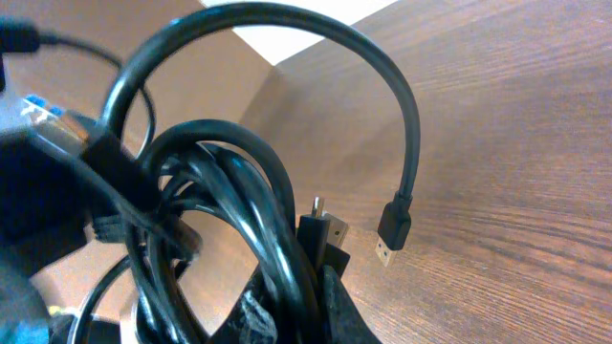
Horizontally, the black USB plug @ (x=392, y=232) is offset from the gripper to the right.
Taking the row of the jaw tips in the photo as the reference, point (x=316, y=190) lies above it.
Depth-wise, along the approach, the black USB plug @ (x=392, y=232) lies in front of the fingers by 5.7 cm.
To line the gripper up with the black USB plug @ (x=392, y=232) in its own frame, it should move 4.4 cm right and 2.1 cm down.
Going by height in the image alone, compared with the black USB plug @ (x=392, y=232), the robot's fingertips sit lower.
